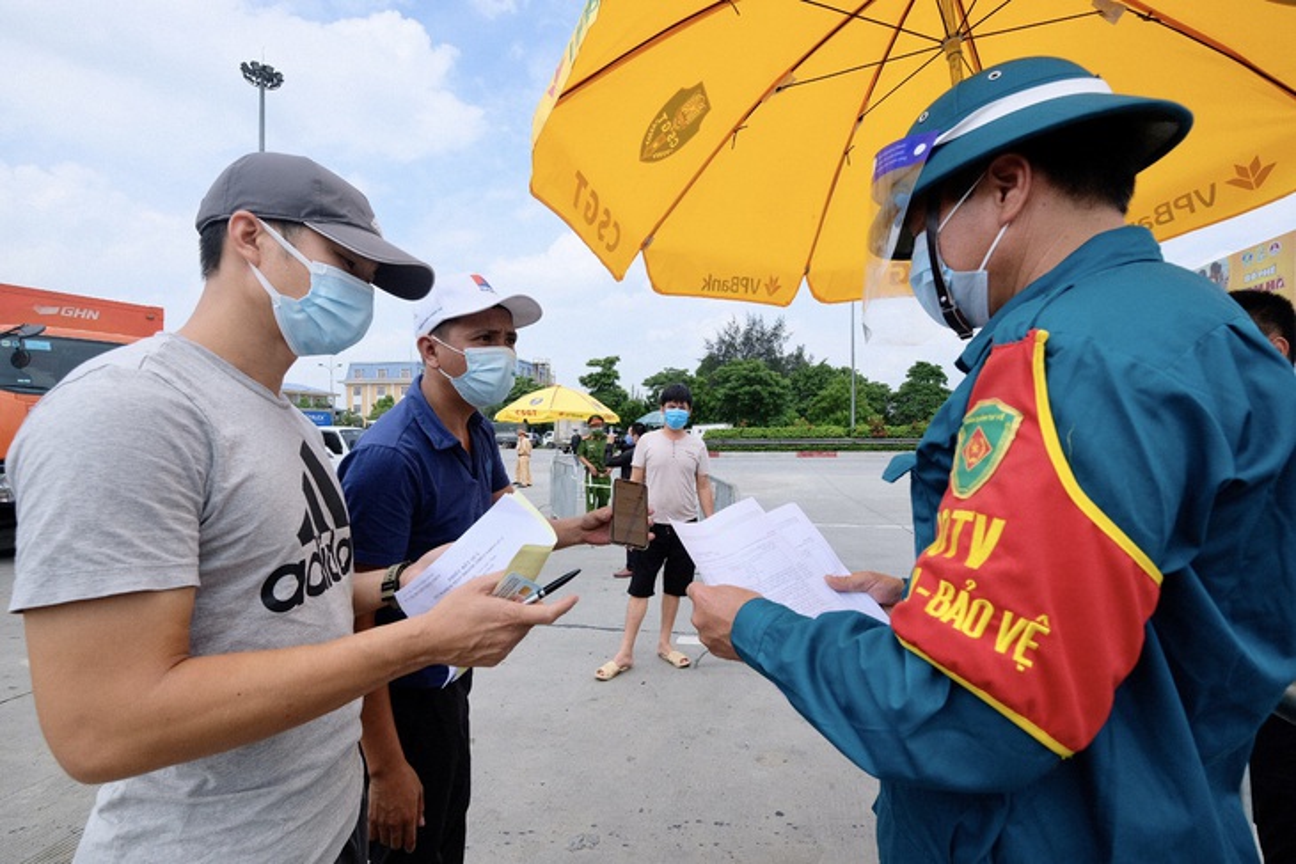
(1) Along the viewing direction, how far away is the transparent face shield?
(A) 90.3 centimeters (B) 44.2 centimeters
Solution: A
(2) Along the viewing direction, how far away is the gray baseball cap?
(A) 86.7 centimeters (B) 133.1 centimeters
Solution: A
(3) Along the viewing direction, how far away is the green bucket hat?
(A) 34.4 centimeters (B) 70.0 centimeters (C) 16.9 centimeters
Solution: B
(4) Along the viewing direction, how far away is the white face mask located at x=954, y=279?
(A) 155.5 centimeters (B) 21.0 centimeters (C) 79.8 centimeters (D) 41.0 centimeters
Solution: C
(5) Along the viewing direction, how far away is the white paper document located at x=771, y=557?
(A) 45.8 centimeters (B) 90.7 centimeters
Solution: B
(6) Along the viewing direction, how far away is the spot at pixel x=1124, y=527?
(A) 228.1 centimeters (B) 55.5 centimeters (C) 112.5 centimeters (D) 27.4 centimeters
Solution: B
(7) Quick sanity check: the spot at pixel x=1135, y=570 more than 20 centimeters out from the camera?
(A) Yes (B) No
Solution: A
